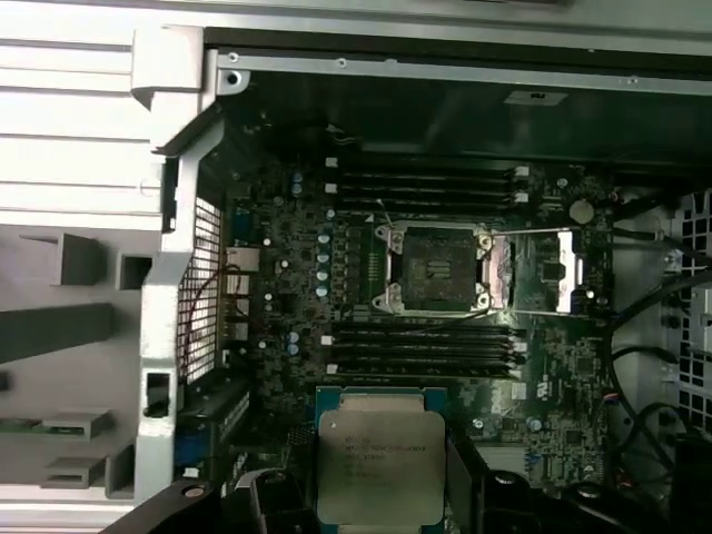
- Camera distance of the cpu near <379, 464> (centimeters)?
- about 14.7 centimeters
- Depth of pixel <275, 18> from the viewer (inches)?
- about 14.8 inches
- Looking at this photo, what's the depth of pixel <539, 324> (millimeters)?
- about 354 millimeters
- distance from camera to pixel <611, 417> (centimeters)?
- about 36.1 centimeters
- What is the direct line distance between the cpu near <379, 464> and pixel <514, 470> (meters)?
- about 0.251 meters
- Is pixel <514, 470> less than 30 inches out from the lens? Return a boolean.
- true
